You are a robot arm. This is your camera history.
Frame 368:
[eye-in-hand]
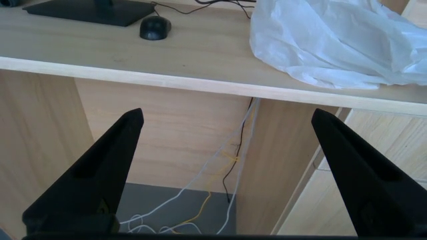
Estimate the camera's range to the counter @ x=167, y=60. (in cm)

32.5 cm

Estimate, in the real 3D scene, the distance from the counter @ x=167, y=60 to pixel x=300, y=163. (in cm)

31.5 cm

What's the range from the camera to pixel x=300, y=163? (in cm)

42.8 cm

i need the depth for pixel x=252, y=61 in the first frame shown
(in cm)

34.9 cm

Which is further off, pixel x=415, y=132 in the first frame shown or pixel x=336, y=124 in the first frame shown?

pixel x=415, y=132 in the first frame shown

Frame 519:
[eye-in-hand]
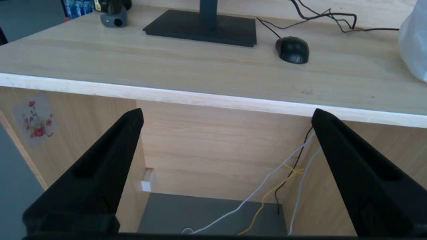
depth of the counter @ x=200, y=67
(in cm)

32.1 cm

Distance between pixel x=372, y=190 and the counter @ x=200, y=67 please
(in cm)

27.5 cm

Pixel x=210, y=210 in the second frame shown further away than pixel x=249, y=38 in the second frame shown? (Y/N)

Y

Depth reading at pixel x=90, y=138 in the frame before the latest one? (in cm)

97.9 cm

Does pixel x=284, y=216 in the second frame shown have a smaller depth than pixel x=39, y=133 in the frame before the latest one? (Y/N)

N

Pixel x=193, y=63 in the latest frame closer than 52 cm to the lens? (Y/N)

Y

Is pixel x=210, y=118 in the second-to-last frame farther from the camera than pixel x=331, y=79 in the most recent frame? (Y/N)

Y

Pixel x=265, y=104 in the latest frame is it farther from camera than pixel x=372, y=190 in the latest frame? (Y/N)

Y

